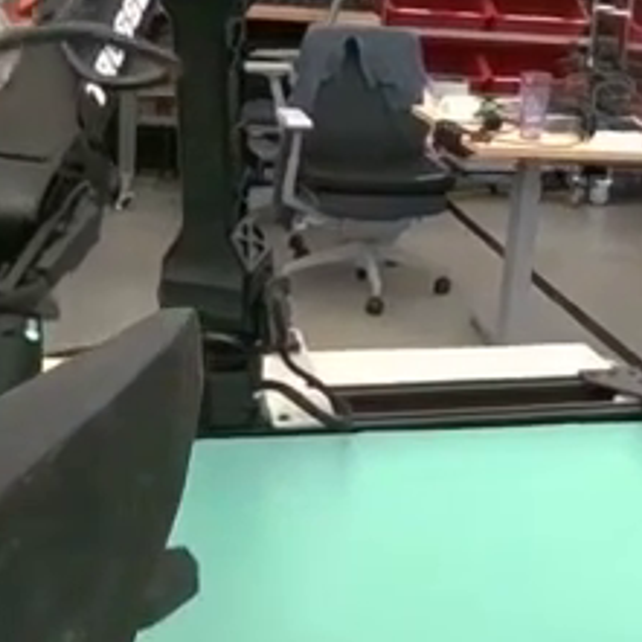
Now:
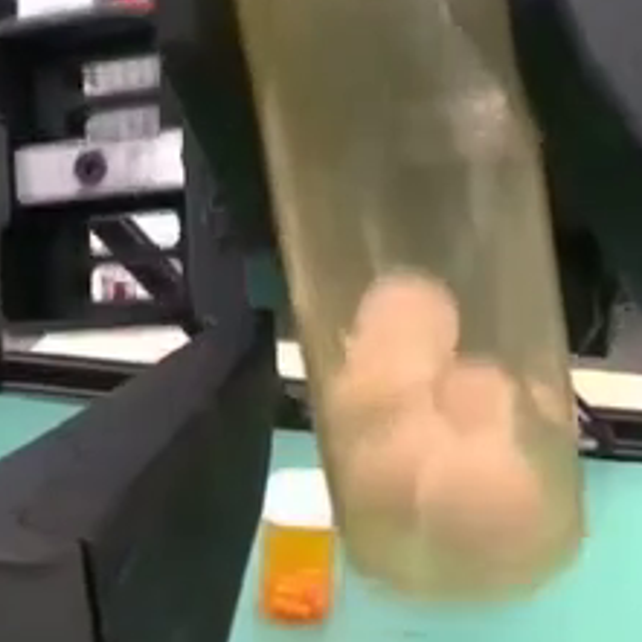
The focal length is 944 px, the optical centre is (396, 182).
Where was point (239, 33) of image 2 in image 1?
moved
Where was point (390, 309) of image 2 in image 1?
moved
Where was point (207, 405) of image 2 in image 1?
on the gripper
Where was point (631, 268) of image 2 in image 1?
moved
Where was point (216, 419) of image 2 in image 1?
on the gripper
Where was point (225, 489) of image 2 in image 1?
on the gripper
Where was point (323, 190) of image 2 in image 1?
moved
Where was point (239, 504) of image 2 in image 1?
on the gripper
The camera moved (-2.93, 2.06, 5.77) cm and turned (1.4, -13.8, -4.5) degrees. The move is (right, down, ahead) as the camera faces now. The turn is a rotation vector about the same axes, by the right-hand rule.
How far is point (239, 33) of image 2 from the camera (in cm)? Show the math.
Same point in image 1: it moved, so can't triangulate
Depth by eye ~ 7.5 cm
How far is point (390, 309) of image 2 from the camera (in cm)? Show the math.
Same point in image 1: it moved, so can't triangulate
Depth by eye ~ 8.4 cm
